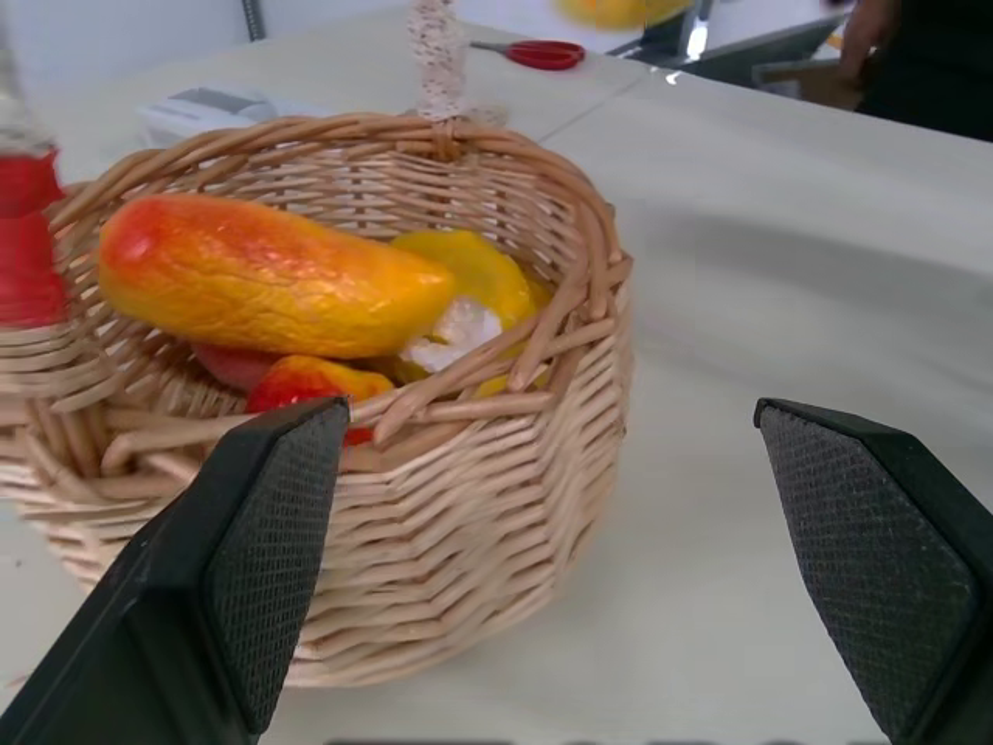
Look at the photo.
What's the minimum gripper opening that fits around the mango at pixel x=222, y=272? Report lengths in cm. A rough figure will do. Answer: About 5 centimetres.
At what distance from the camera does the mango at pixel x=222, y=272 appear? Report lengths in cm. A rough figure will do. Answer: Roughly 20 centimetres from the viewpoint.
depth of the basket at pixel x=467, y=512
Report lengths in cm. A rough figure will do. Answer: Around 15 centimetres.
